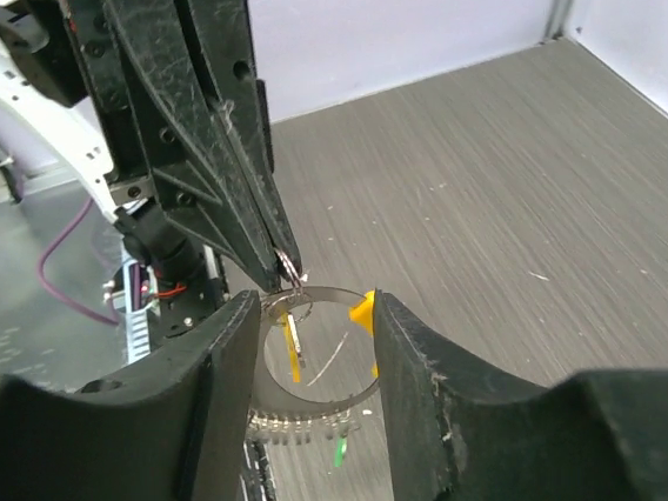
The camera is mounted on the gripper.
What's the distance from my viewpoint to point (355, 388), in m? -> Seen from the camera, point (355, 388) lies at a depth of 0.513 m.
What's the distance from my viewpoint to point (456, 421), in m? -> Seen from the camera, point (456, 421) lies at a depth of 0.062 m.
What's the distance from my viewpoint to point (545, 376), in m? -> Seen from the camera, point (545, 376) lies at a depth of 0.501 m.
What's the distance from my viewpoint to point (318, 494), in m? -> Seen from the camera, point (318, 494) lies at a depth of 0.456 m.
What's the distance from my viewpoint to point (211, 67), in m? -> Seen from the camera, point (211, 67) lies at a depth of 0.167 m.
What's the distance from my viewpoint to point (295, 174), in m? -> Seen from the camera, point (295, 174) lies at a depth of 0.713 m.
